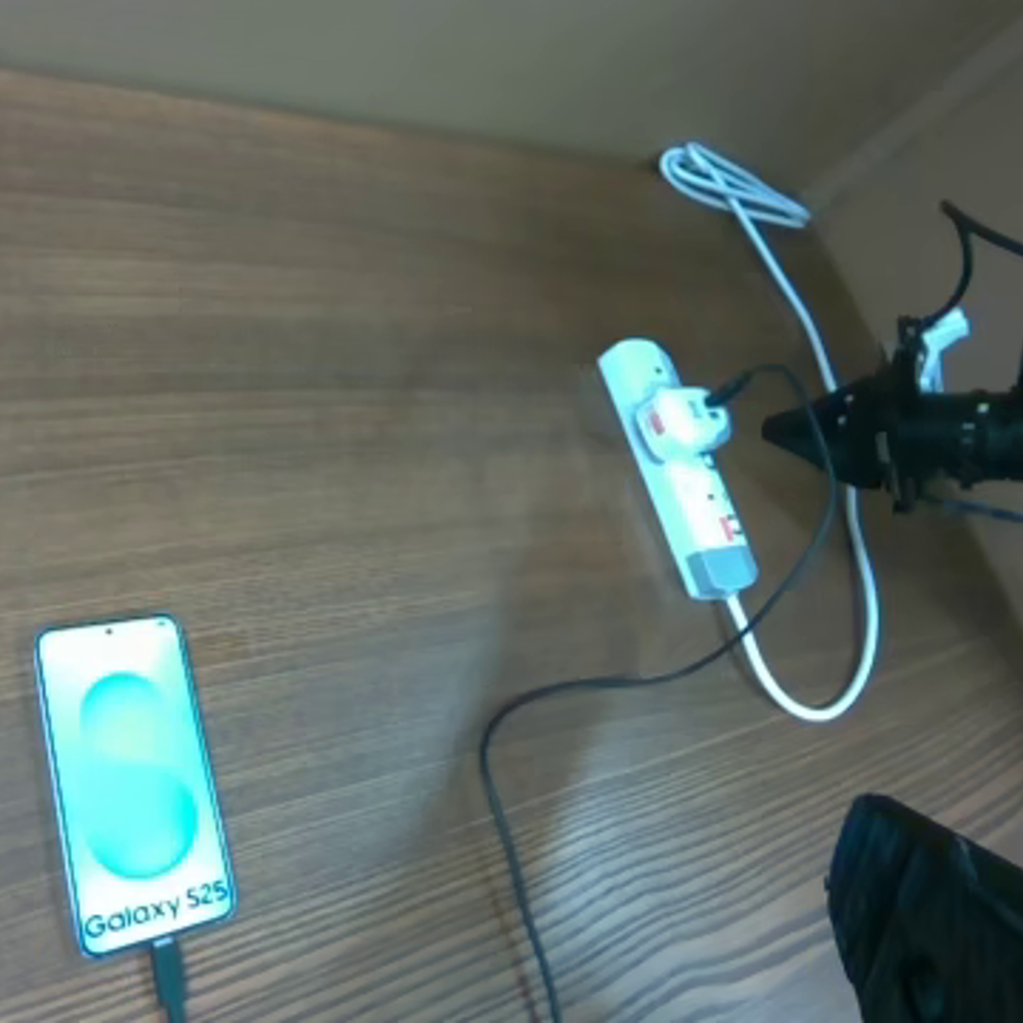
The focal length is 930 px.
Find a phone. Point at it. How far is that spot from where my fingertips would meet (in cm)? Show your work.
Where the fingertips would meet: pixel (390, 840), depth ≈ 9.5 cm
Phone: pixel (149, 868), depth ≈ 41.0 cm
Ahead = object depth − fingertip depth = 41.0 − 9.5 = 31.5 cm
Right of the fingertips ≈ -11.1 cm
Down from the fingertips ≈ 12.5 cm
Straight-line distance = √(ahead² + right² + down²) = √(31.5² + (-11.1)² + 12.5²) = 35.7 cm
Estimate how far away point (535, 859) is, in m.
0.514
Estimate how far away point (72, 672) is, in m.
0.428
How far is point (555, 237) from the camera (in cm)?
75.7
